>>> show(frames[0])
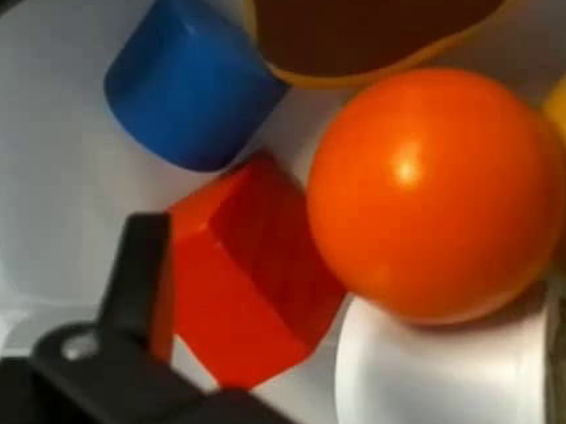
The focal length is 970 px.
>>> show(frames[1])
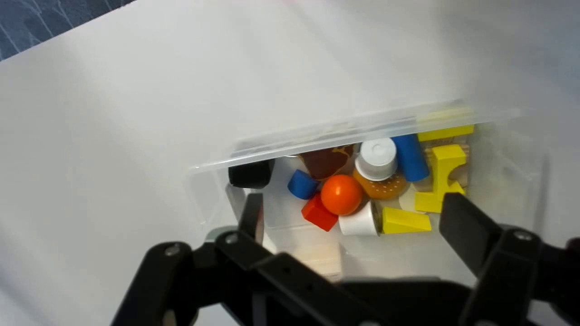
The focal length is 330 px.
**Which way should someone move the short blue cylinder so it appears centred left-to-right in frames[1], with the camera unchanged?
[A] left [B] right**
[A] left

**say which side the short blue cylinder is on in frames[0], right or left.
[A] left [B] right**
[A] left

